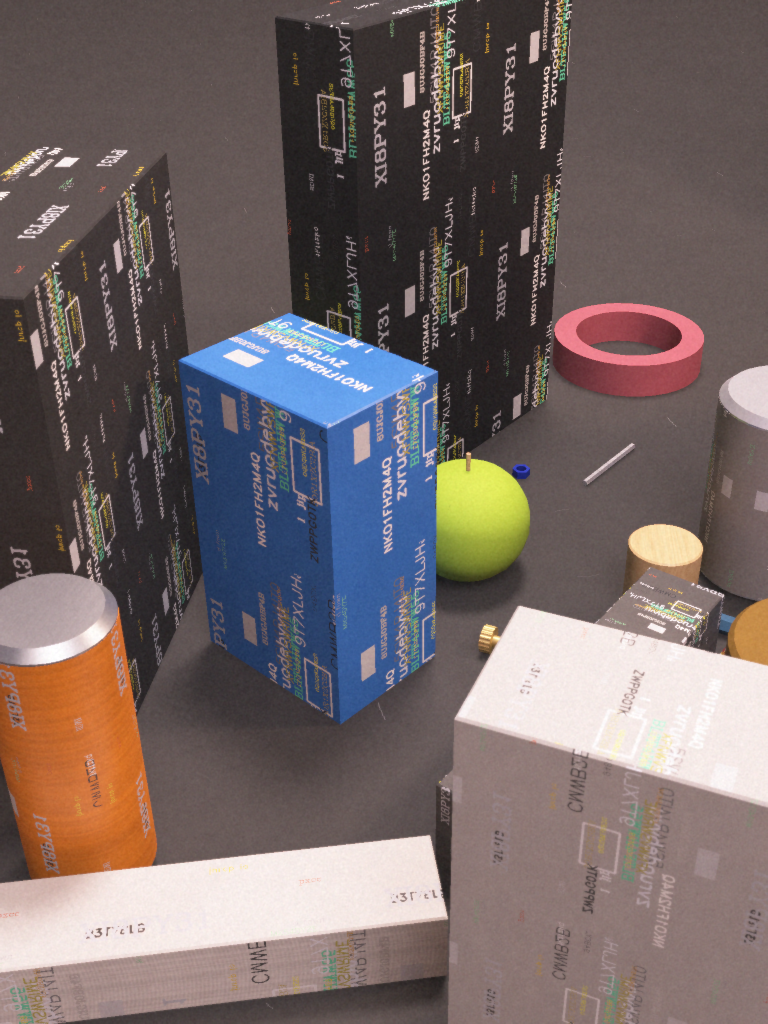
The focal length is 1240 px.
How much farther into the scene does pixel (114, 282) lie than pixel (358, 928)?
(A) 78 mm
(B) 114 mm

(A)

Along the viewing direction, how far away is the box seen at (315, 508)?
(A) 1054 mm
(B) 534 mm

(B)

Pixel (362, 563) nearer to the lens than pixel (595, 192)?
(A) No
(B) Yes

(B)

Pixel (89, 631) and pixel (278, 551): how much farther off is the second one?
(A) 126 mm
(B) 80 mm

(A)

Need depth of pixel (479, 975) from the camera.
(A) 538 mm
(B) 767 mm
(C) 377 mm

(C)

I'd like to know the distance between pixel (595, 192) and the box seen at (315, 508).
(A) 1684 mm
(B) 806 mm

(B)

